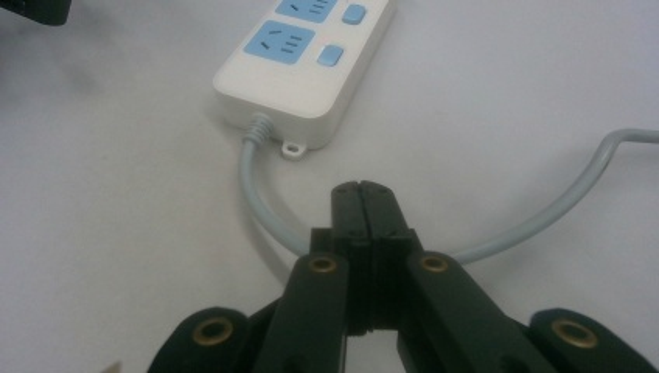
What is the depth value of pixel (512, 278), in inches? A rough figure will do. 6 in.
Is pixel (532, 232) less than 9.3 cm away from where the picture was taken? No.
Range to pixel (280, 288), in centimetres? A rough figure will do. 16 cm.
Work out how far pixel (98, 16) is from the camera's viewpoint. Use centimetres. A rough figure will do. 26 cm.
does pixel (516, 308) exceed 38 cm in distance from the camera No.
